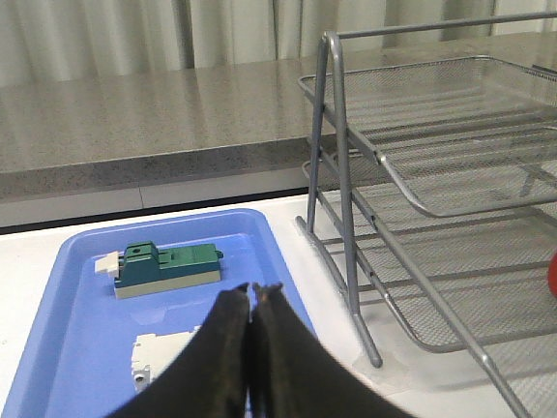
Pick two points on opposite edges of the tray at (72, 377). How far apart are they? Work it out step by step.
True size ≈ 29.1 cm
Opposite edges: (20, 361), (277, 246)
Size in pixels = sqrt((277 - 20)^2 + (361 - 246)^2) = 282 px
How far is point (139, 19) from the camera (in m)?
1.131
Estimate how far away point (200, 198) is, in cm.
74.6
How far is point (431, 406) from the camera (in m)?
0.390
